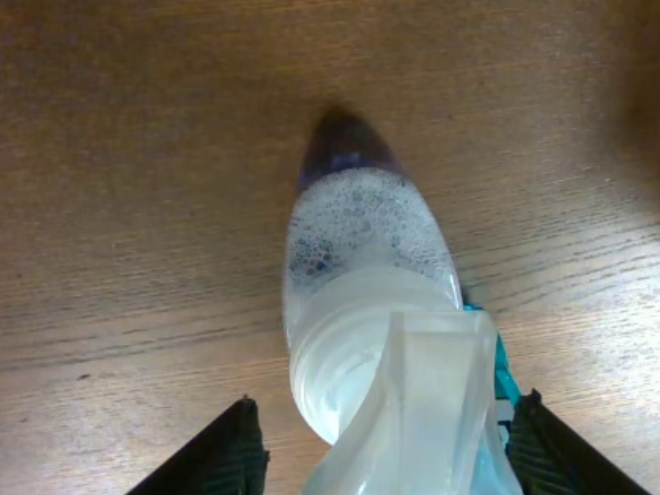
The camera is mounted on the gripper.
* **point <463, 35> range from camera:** 20.0 cm
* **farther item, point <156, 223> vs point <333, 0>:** Point <156, 223>
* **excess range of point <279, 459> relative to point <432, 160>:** 6.0 cm
